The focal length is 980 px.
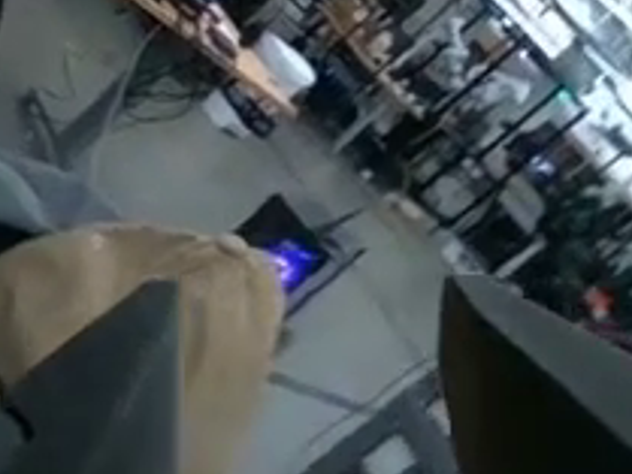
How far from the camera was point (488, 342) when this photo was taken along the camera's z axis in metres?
0.09

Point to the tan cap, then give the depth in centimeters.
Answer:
[219, 339], 49.0 centimeters

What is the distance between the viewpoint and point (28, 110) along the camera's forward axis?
3.44 m

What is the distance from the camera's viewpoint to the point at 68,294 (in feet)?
1.56

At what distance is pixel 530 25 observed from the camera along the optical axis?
202.67 inches

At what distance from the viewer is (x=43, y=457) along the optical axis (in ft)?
0.21

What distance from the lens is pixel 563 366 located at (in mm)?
83

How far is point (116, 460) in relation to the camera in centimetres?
7.0

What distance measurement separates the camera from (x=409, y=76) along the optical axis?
5.22 m
